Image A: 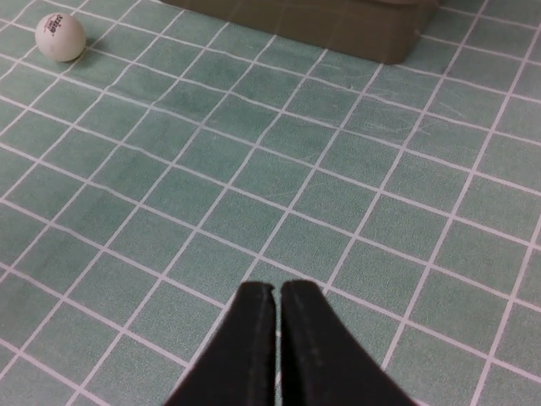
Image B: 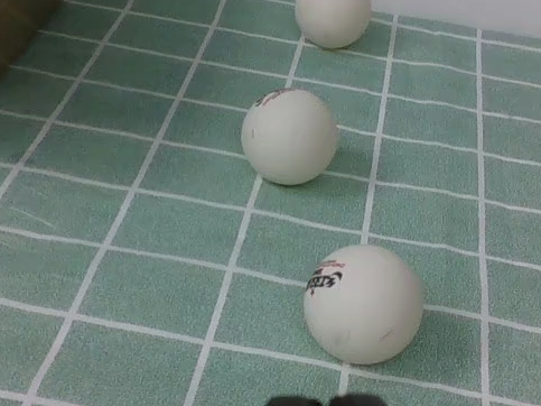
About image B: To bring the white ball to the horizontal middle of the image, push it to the left.
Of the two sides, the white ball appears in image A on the left.
